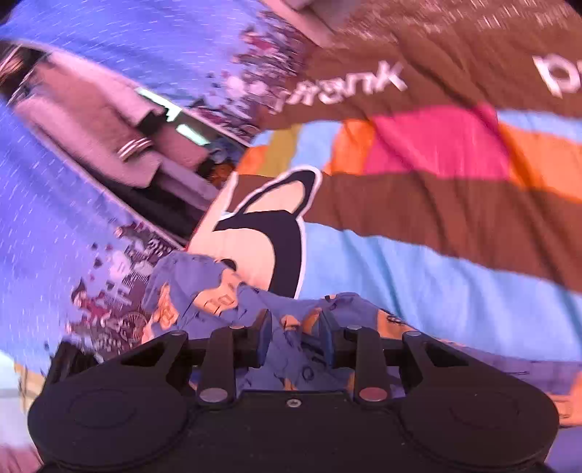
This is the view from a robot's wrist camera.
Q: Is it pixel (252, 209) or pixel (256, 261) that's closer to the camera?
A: pixel (256, 261)
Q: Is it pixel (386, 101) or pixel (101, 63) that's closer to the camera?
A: pixel (386, 101)
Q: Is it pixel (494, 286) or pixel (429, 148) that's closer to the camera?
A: pixel (494, 286)
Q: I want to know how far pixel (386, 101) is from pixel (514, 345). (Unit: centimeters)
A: 29.1
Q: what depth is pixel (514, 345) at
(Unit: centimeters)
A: 11.0
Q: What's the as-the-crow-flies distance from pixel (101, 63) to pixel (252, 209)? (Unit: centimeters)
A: 75.5
